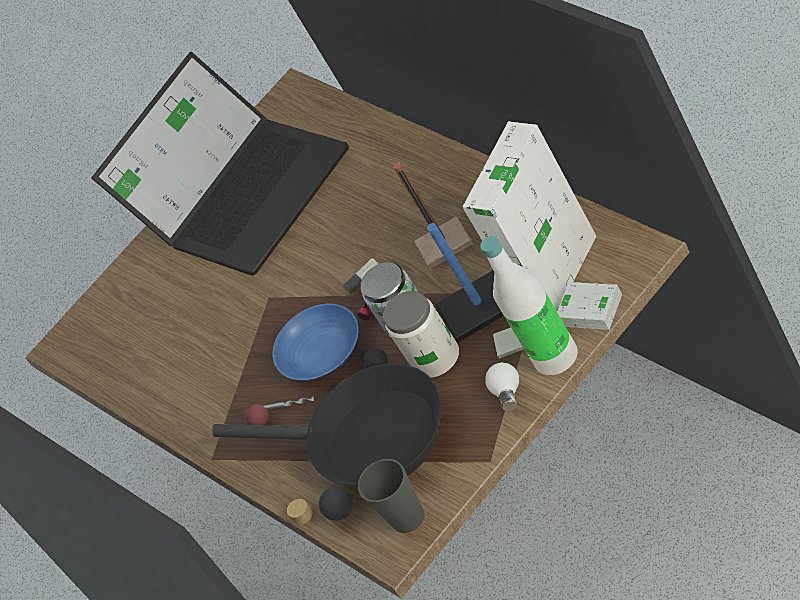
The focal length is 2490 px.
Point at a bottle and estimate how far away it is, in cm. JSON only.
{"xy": [529, 312], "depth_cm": 391.4}
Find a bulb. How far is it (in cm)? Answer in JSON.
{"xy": [503, 384], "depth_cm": 400.2}
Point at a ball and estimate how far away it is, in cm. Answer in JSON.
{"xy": [256, 415], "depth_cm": 418.5}
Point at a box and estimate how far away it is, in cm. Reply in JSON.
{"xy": [531, 209], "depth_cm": 399.4}
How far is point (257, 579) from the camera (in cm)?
495.4
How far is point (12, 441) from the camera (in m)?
3.862
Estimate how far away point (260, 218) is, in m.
4.509
